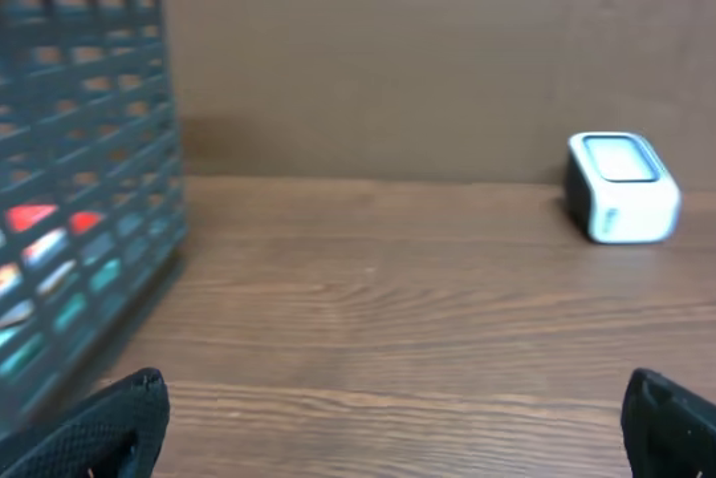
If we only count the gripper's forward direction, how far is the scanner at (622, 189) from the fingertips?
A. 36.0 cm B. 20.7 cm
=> A.
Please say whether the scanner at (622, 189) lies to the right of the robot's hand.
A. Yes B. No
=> A.
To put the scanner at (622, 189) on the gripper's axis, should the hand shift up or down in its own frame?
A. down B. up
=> A.
